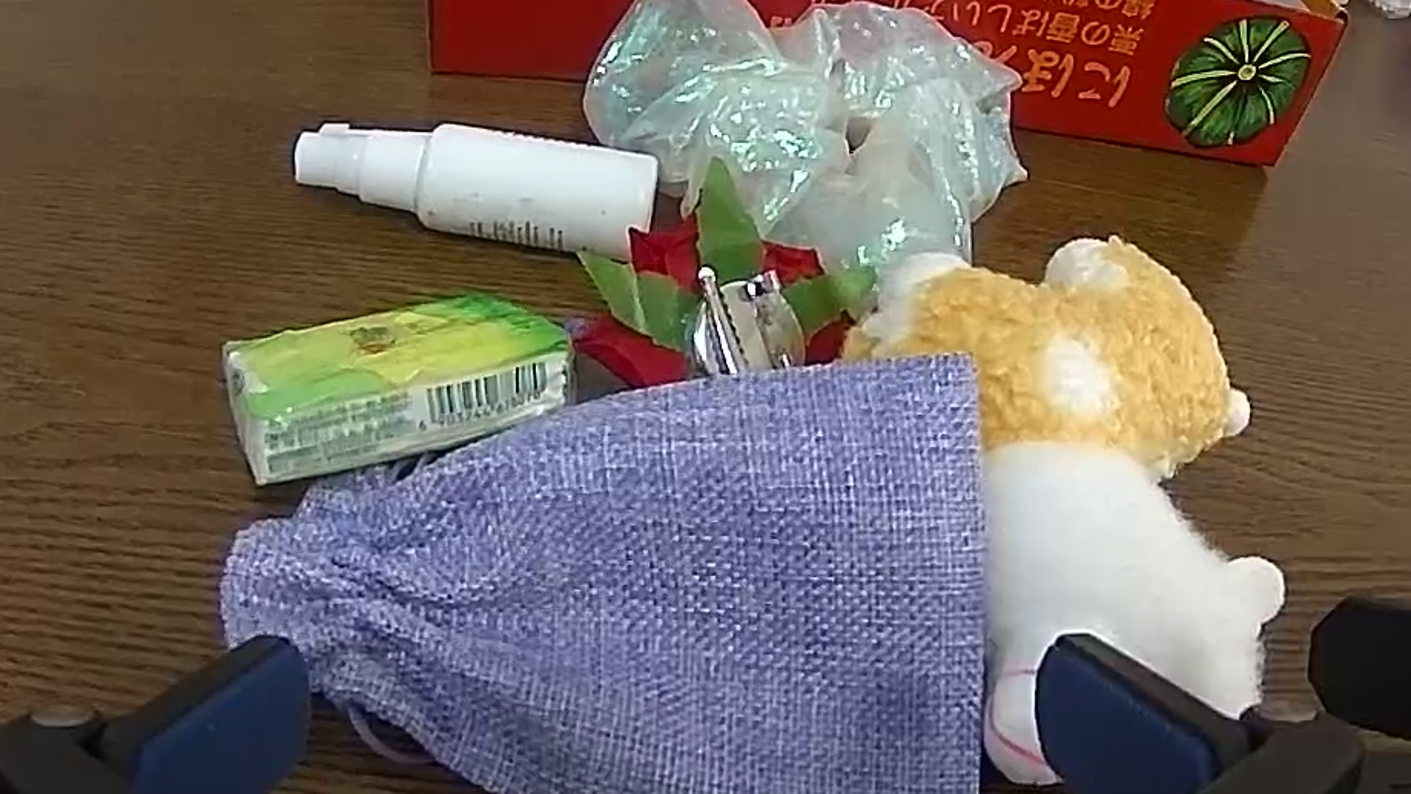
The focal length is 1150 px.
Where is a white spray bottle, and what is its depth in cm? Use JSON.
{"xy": [487, 178], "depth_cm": 28.8}
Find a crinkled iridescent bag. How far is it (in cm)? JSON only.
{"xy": [809, 117], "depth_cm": 28.7}
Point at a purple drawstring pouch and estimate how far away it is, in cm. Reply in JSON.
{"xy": [671, 608], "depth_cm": 20.4}
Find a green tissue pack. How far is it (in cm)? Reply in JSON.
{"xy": [395, 386], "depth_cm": 21.4}
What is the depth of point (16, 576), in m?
0.21
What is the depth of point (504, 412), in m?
0.23
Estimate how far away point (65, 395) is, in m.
0.25
